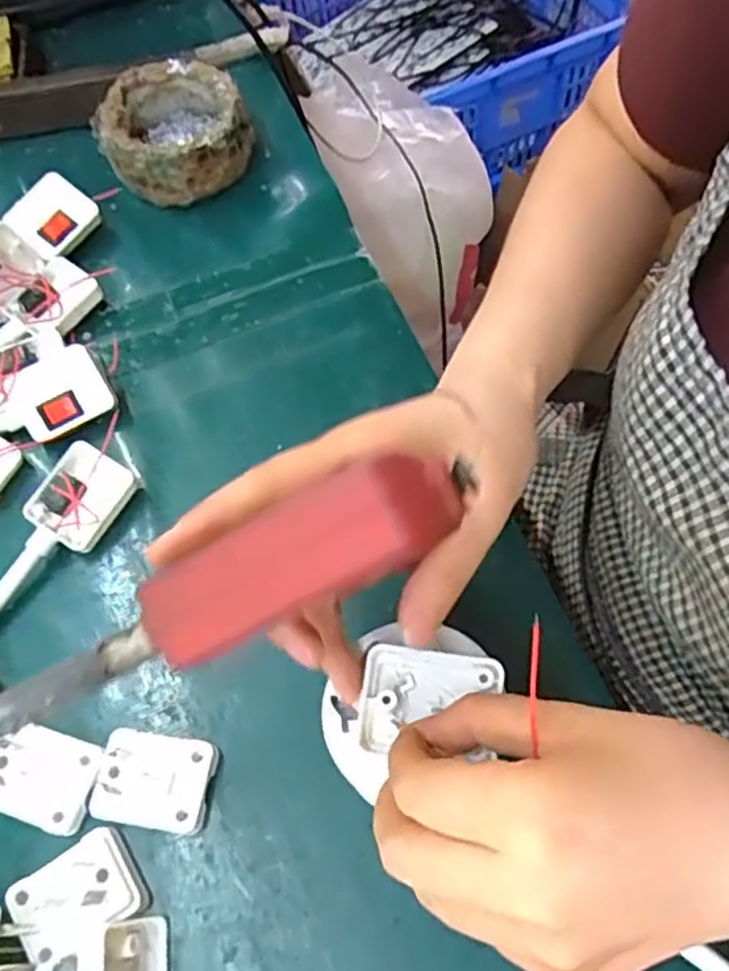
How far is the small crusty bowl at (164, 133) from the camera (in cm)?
47.0
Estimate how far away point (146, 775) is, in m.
0.311
